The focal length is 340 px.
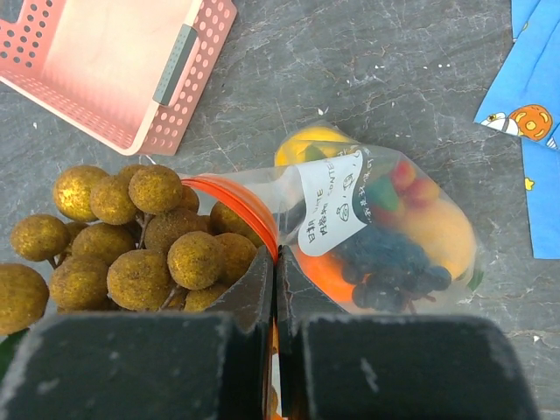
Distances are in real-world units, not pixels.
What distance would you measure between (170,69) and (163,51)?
123 mm

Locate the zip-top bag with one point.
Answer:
(389, 223)

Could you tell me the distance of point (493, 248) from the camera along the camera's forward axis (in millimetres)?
321

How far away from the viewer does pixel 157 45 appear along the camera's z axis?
0.431 m

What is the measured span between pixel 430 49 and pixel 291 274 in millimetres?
325

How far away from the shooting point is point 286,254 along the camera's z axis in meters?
0.131

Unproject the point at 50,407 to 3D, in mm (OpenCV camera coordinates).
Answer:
(-20, 17, 29)

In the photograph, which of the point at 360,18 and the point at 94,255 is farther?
the point at 360,18

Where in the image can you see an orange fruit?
[317, 267]

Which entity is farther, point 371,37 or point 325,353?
point 371,37

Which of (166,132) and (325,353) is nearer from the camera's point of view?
(325,353)

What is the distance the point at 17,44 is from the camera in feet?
1.491

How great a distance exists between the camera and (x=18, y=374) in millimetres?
31

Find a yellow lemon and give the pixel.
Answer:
[308,142]

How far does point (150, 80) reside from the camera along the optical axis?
43.6 cm

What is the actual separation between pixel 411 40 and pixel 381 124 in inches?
3.46

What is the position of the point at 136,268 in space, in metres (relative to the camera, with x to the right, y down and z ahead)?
(-0.053, 0.021, 0.126)

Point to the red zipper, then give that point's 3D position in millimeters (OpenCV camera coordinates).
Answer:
[232, 196], at (-19, -6, 136)

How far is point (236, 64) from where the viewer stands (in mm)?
401

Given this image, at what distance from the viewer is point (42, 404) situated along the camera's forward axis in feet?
0.096

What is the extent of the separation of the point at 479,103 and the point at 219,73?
0.284 meters
